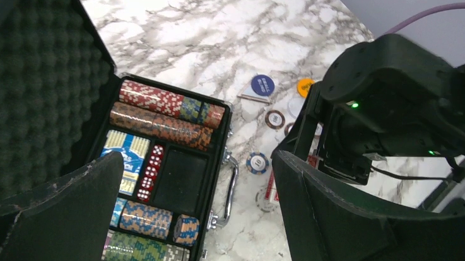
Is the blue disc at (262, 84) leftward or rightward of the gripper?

right

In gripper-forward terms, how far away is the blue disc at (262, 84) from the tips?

326 mm

